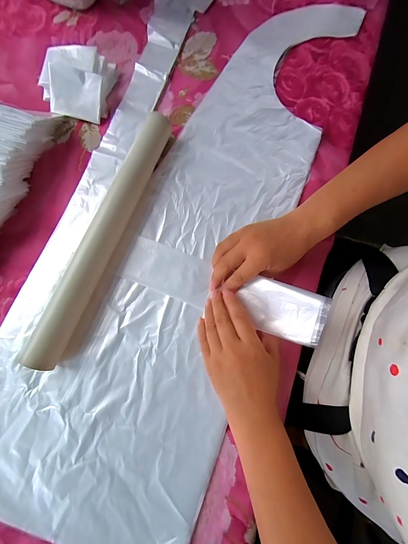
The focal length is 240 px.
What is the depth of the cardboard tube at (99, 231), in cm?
31.3
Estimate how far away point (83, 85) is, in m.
0.350
